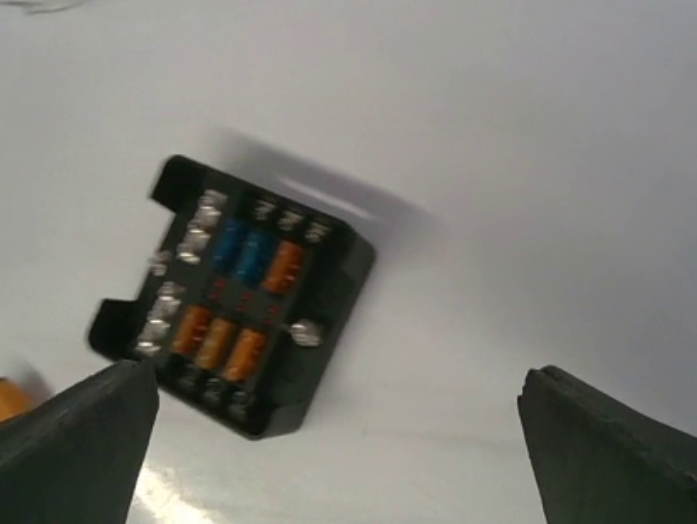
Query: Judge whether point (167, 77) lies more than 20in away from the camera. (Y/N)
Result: N.
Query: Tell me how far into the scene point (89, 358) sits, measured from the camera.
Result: It's roughly 11.8in from the lens.
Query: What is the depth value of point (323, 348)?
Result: The depth is 10.1in.
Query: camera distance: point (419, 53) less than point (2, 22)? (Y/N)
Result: Y.
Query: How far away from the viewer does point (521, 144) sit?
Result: 10.2in.
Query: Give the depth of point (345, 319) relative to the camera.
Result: The depth is 10.3in.
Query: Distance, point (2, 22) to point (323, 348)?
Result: Around 10.0in.
